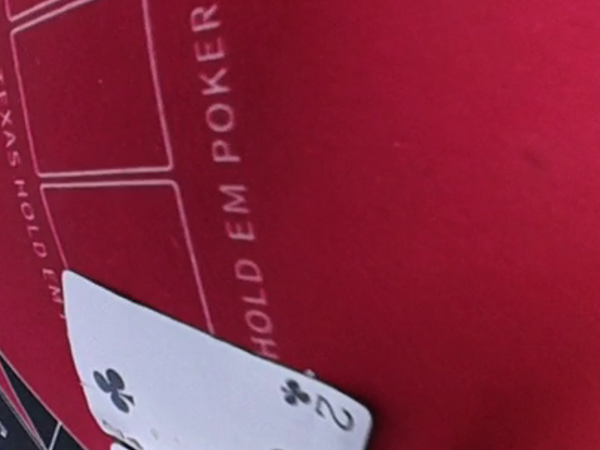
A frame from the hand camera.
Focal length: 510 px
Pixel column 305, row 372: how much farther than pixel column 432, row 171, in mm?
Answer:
26
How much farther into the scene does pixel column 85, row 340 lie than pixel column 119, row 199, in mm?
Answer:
26
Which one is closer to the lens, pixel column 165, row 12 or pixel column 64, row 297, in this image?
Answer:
pixel column 165, row 12
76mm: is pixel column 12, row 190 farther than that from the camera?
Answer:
Yes.
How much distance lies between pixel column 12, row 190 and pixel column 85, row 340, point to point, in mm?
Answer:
44
